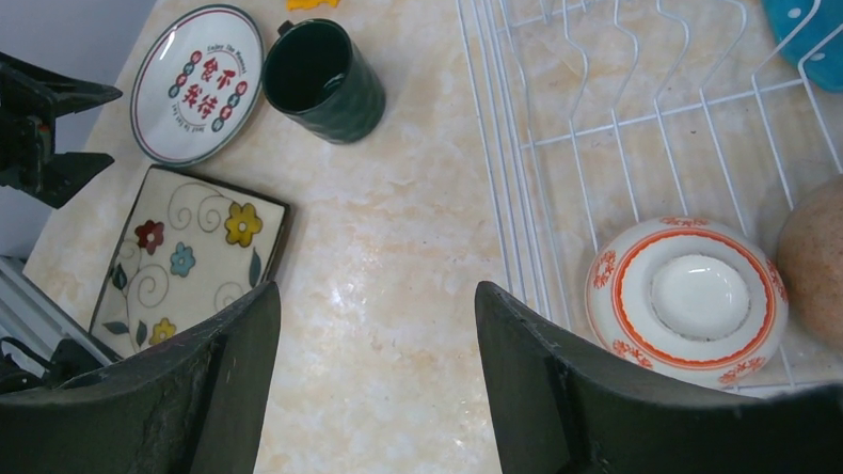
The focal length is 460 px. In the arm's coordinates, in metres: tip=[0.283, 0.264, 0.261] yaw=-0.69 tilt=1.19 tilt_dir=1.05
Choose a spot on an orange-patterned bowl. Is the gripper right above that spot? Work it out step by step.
Orange-patterned bowl: at (687, 311)
Going straight down, the gripper lands at: (498, 332)
Error right in the picture ≈ 0.116 m
Error up in the picture ≈ 0.004 m
Picture right, in the arm's axes = (cos(yaw), sin(yaw)) = (cos(-0.69), sin(-0.69)) = (0.771, -0.637)
Picture up, in the arm's axes = (-sin(yaw), cos(yaw)) = (0.637, 0.771)
Move = error right × picture right + error up × picture up = 0.116 × (0.771, -0.637) + 0.004 × (0.637, 0.771) = (0.092, -0.071) m
New position = tip + move = (0.283, 0.264) + (0.092, -0.071) = (0.375, 0.193) m
Length of the move = √(0.092² + (-0.071)²) = 0.116 m
Lined up (within 0.02 m)? 0.116 ≥ 0.02, so no
